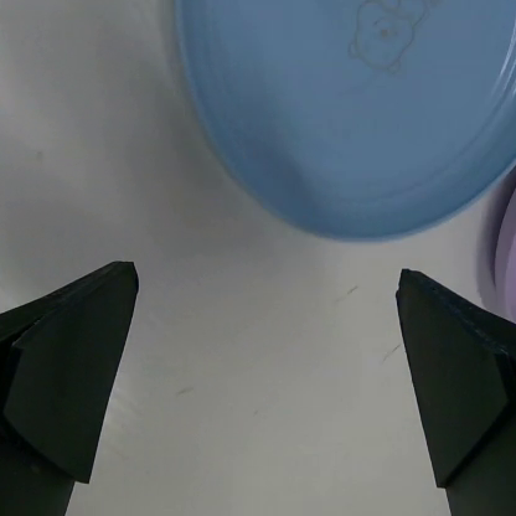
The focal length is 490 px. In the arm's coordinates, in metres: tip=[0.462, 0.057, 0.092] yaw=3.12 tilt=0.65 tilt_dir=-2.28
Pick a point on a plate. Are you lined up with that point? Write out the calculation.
Plate: pixel (377, 66)
Spot straight below the gripper: (192, 198)
Offset right in the picture ≈ 0.087 m
Offset up in the picture ≈ 0.054 m
Picture right, in the arm's axes = (cos(yaw), sin(yaw)) = (cos(3.12), sin(3.12)) = (-1.000, 0.022)
Picture up, in the arm's axes = (-sin(yaw), cos(yaw)) = (-0.022, -1.000)
Move = offset right × picture right + offset up × picture up = 0.087 × (-1.000, 0.022) + 0.054 × (-0.022, -1.000) = (-0.088, -0.052) m
New position = tip + move = (0.462, 0.057) + (-0.088, -0.052) = (0.374, 0.005) m
Length of the move = √((-0.088)² + (-0.052)²) = 0.102 m
Lined up (within 0.02 m)? 0.102 ≥ 0.02, so no
